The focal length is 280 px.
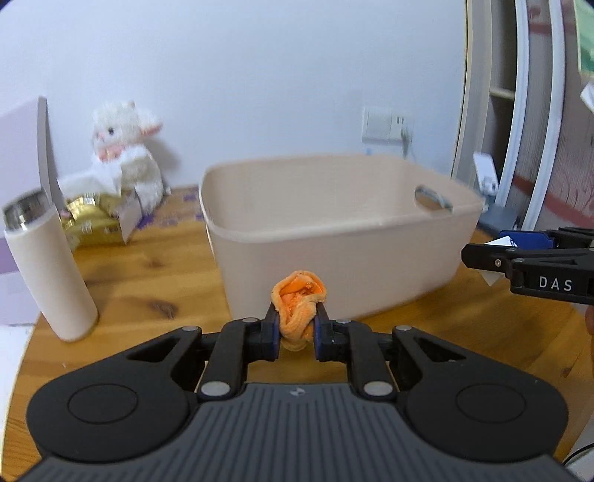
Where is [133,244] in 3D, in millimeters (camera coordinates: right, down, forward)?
(-256, 4, 380)

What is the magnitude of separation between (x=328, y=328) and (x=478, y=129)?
1.001 metres

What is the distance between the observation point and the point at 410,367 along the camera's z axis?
7.3 cm

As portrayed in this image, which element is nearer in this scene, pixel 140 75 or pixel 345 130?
pixel 140 75

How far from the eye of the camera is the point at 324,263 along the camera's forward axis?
0.642 ft

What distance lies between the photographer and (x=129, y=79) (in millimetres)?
432

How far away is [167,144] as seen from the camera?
1.766 ft

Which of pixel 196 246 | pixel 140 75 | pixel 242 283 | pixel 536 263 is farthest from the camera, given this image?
pixel 140 75

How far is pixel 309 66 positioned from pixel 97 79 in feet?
1.584

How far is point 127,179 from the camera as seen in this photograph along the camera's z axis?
417 millimetres

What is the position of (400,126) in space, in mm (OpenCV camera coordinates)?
(285, -322, 692)

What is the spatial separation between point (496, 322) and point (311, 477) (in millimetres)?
324

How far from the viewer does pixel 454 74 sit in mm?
655

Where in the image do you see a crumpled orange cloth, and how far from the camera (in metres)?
[299, 304], 0.132 metres

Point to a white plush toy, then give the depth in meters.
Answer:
(127, 148), 0.417 meters

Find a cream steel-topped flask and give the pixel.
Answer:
[48,267]

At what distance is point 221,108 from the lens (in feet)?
1.772

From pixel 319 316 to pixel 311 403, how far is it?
0.064 metres

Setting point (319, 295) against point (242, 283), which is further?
point (242, 283)

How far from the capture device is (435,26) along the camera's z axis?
1.814ft
